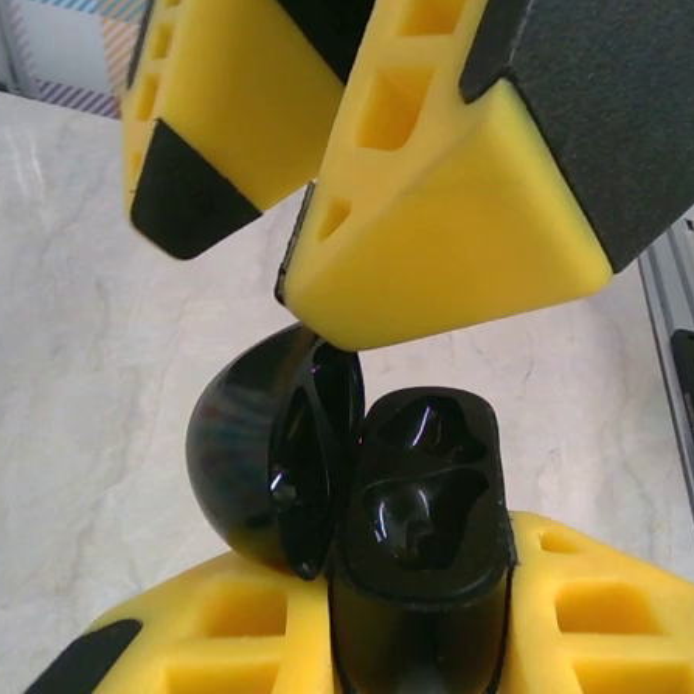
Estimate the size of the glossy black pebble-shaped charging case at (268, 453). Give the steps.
True size: about 2.9 cm
Opposite edges: (239, 551), (306, 330)
Size in pixels = sqrt((306 - 239)^2 + (551 - 330)^2) = 231 px
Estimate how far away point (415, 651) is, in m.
0.06
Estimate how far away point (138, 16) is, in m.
0.65
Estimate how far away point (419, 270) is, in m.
0.07
